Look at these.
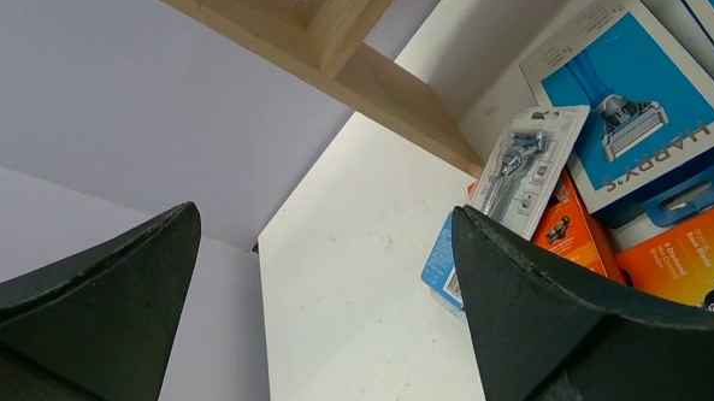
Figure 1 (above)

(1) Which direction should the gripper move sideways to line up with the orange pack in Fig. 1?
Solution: right
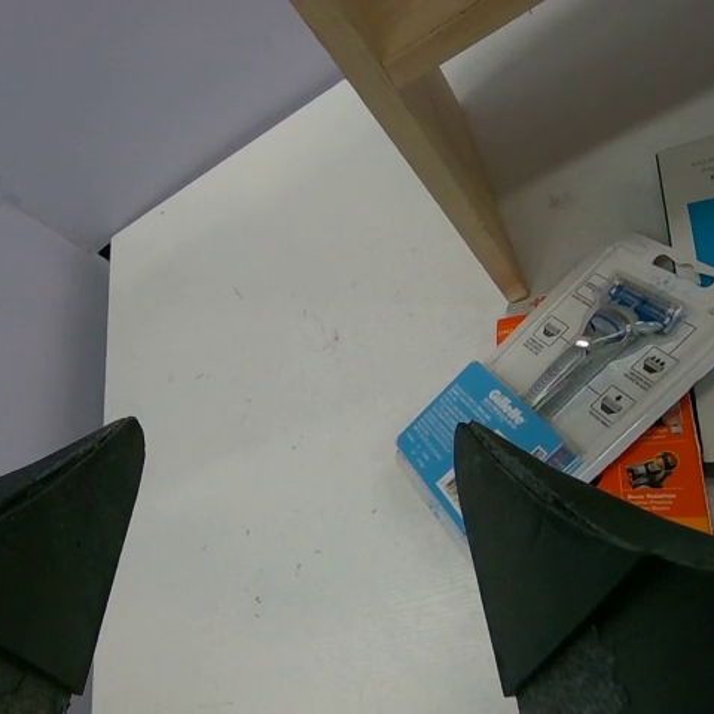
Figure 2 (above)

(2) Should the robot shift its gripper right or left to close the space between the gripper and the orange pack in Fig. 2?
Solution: right
